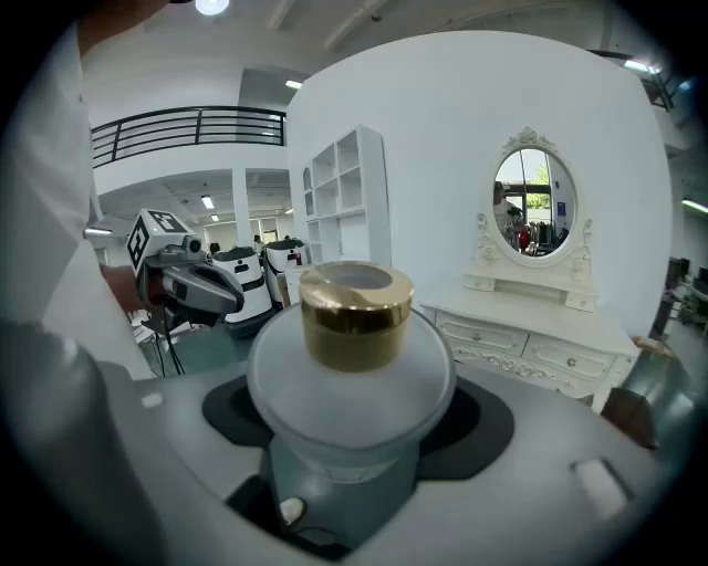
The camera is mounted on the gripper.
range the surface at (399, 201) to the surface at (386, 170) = 0.283 m
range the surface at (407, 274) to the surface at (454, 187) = 0.722 m
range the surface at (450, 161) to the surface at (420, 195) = 0.297 m
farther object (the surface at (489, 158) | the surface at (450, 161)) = The surface at (450, 161)
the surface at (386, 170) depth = 1.173 m
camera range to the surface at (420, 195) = 1.050 m
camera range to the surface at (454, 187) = 0.869 m
